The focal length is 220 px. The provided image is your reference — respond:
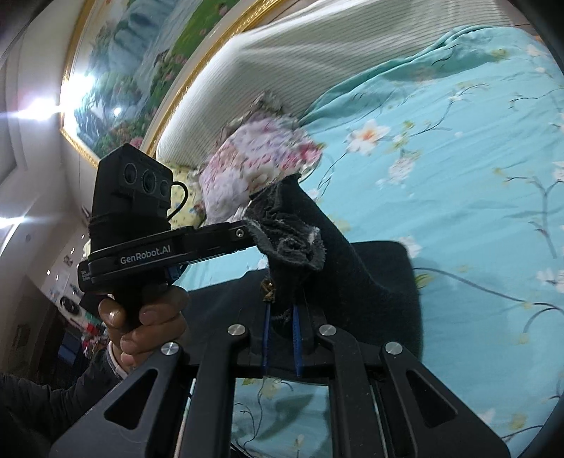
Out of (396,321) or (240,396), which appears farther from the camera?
(240,396)

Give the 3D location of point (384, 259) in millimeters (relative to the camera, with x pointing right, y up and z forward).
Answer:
(103, -26, 196)

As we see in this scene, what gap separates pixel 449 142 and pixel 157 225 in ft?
1.117

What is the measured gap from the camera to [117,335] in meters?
0.114

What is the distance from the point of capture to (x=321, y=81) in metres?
0.444

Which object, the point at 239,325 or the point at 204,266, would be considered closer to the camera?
the point at 239,325

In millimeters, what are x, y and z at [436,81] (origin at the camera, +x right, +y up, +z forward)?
(333, 323, 283)

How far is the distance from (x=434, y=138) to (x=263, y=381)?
0.396 meters

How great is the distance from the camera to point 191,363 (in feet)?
0.207

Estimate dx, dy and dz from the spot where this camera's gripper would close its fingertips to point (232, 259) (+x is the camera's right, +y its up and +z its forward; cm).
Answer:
(-11.1, -2.5, 35.6)

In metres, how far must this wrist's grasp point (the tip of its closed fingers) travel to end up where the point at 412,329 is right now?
0.112

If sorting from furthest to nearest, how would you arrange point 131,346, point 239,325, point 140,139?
point 140,139
point 131,346
point 239,325

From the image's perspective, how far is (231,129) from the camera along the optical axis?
581 mm

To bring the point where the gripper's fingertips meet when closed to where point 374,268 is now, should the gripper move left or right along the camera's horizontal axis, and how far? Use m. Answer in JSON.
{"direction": "right", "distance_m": 0.089}

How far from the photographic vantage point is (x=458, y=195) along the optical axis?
0.170 m

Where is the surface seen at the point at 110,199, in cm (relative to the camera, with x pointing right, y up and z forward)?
(-11.6, 2.2, 11.3)

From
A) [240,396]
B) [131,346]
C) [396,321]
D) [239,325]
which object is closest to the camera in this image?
[239,325]

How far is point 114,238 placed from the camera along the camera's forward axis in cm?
11.8

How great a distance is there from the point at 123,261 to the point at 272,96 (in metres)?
0.557

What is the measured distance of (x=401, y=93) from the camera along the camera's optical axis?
0.349 meters

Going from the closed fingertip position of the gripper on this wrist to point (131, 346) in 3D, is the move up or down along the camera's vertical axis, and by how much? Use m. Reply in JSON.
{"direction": "down", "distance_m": 0.042}

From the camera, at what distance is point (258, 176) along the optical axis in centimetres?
53.4

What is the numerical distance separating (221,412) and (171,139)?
0.842 meters

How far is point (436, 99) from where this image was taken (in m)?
0.256

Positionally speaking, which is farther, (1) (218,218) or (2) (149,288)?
(1) (218,218)

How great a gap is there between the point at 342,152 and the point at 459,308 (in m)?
0.379

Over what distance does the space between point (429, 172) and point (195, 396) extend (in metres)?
0.300
